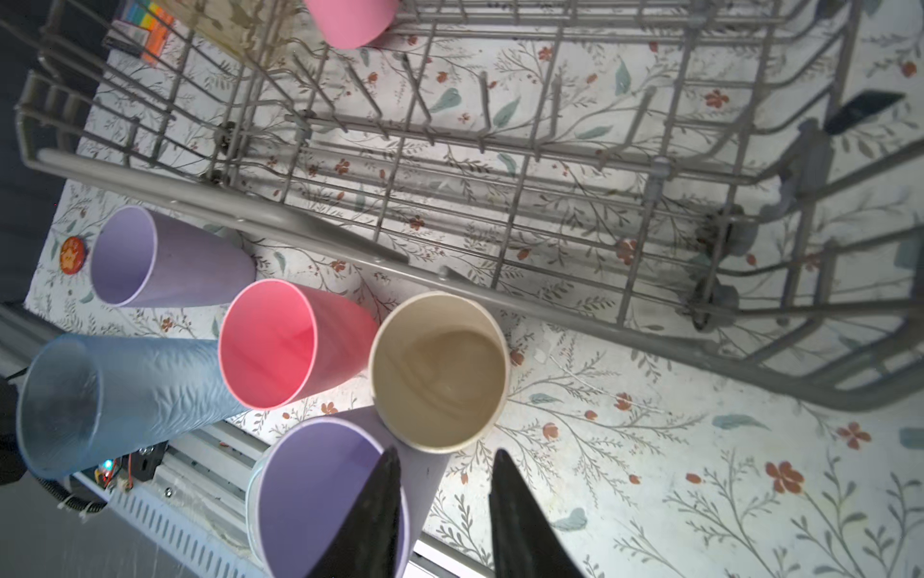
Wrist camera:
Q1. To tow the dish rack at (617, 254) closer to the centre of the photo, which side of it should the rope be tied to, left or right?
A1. Left.

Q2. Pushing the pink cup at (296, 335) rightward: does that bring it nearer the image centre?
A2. Yes.

